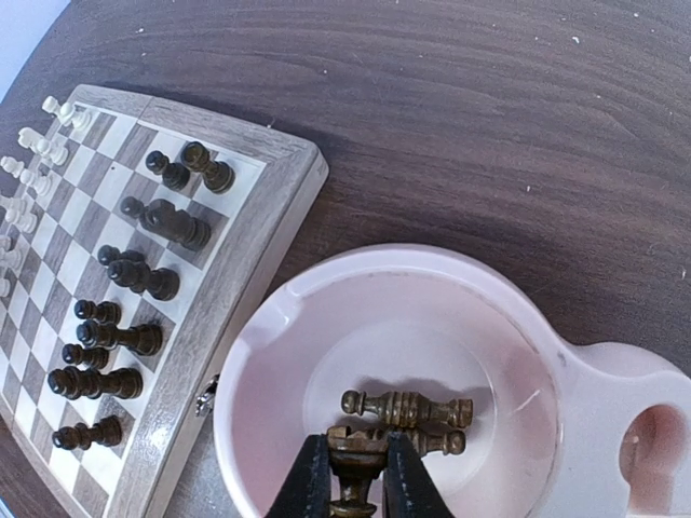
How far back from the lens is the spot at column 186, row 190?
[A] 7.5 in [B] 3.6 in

[A] 7.5 in

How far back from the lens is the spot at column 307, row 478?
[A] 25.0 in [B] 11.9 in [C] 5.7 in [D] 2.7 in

[D] 2.7 in

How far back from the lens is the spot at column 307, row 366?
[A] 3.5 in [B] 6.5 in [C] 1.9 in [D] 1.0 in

[B] 6.5 in

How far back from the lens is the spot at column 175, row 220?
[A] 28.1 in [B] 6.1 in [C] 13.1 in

[B] 6.1 in

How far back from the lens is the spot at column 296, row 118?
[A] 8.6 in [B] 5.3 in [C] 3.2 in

[A] 8.6 in

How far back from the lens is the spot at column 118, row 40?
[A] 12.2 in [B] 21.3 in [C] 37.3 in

[A] 12.2 in

